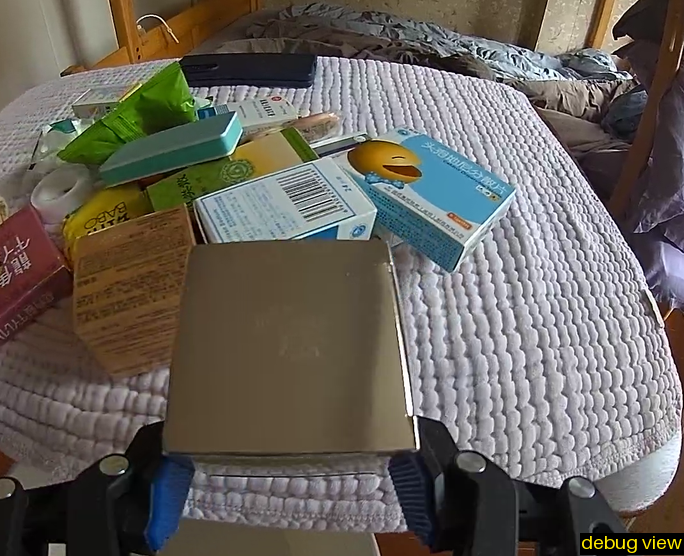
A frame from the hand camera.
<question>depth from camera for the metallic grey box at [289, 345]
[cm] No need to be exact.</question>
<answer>It's about 8 cm away.</answer>
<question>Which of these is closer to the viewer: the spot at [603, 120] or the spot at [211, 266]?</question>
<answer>Looks like the spot at [211, 266].</answer>
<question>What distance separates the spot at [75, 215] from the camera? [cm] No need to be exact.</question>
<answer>Its depth is about 21 cm.</answer>
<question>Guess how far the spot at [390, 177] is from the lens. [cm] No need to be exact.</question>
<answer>Close to 21 cm.</answer>
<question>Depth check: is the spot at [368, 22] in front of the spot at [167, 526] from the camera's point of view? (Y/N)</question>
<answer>N</answer>
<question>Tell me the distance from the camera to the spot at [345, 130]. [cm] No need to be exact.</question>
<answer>Its depth is about 31 cm.</answer>
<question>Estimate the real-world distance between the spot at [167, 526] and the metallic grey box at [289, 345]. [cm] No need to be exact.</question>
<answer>Roughly 5 cm.</answer>
